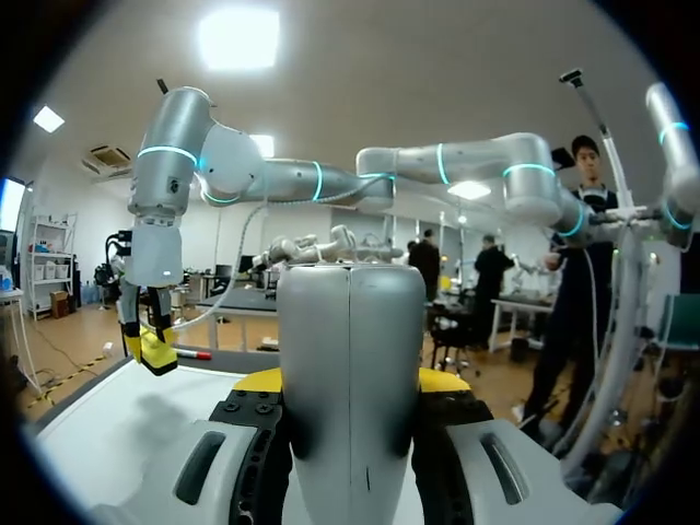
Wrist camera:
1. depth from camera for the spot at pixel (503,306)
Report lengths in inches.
108.9
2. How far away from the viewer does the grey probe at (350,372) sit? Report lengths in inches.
2.6
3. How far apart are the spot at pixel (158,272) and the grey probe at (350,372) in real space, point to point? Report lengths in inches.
10.9
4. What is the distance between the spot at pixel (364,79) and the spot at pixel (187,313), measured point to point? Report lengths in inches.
179.7
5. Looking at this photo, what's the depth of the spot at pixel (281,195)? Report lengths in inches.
17.0
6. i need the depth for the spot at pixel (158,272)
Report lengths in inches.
8.1
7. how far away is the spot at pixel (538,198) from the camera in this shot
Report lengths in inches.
12.9
